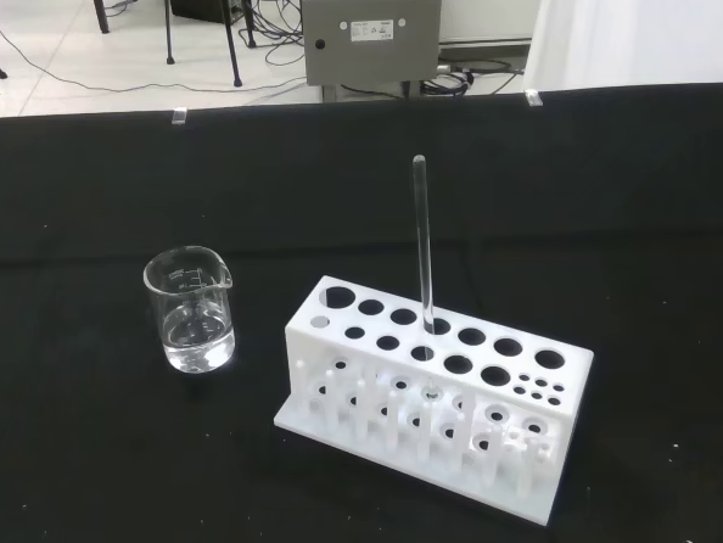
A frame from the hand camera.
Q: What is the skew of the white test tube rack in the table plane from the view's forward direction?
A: 65°
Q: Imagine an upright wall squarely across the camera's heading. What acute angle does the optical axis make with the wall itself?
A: 50°
